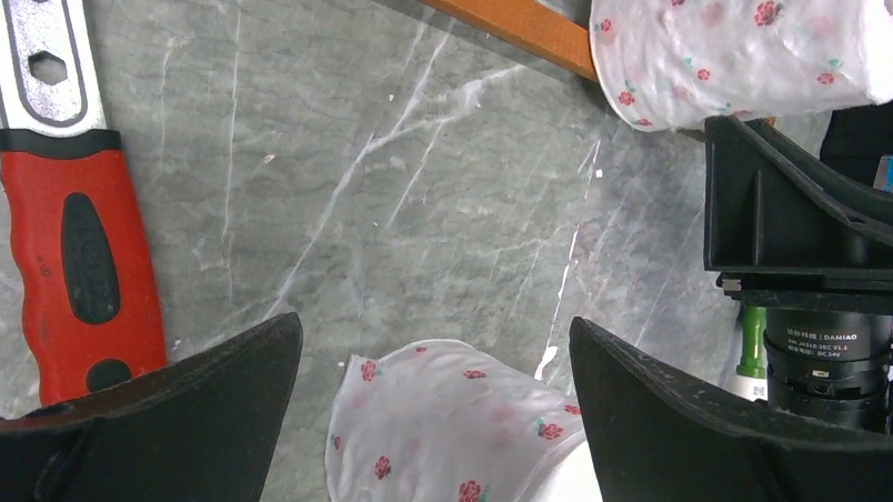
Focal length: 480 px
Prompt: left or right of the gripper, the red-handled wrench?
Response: left

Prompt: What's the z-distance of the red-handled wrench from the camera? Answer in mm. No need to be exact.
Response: 151 millimeters

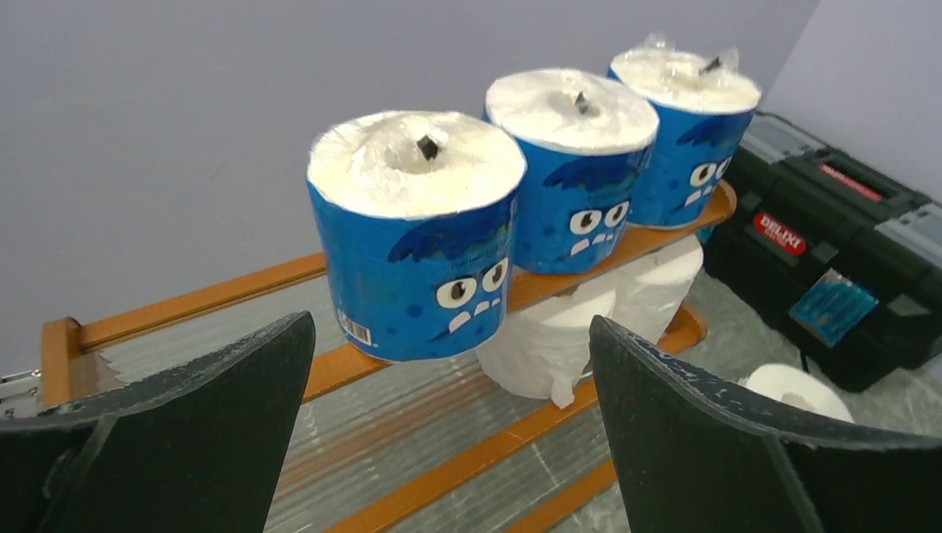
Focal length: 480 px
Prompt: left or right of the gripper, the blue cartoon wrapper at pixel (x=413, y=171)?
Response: left

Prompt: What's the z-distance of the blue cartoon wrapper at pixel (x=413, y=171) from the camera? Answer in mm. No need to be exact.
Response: 230 millimeters

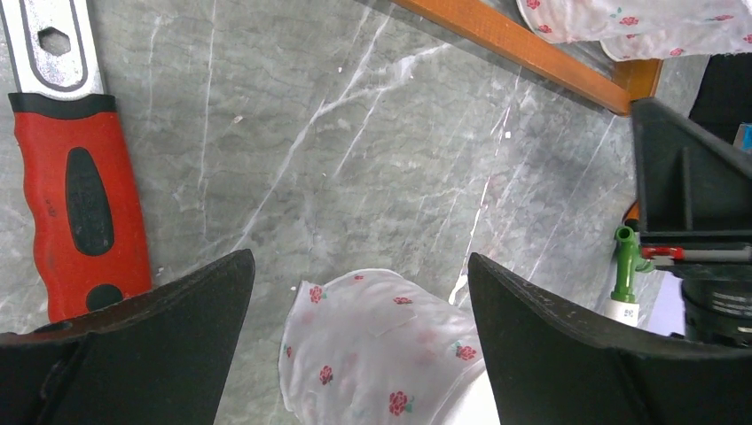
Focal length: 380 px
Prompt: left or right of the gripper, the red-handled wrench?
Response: left

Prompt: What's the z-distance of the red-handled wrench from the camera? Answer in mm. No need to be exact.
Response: 138 millimeters

